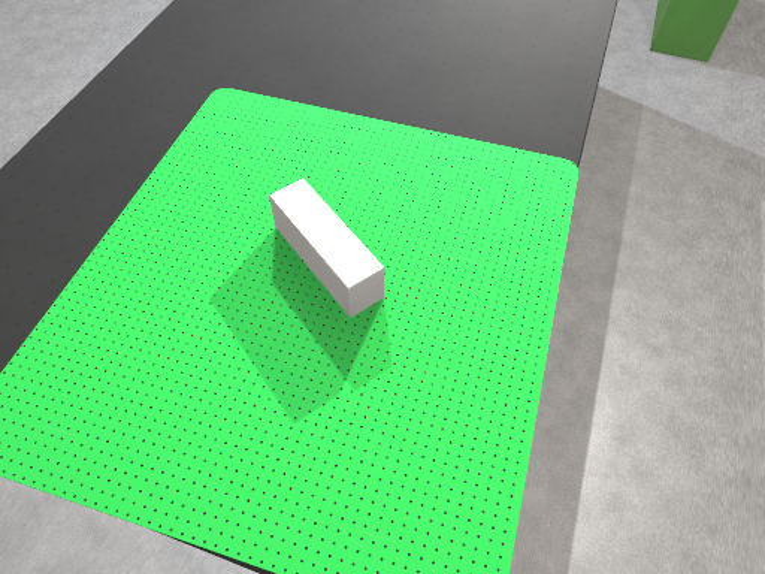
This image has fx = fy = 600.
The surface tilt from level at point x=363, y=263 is 0°.
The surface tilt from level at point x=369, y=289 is 90°.
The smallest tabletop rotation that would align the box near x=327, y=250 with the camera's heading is 37°.
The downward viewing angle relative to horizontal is 55°.
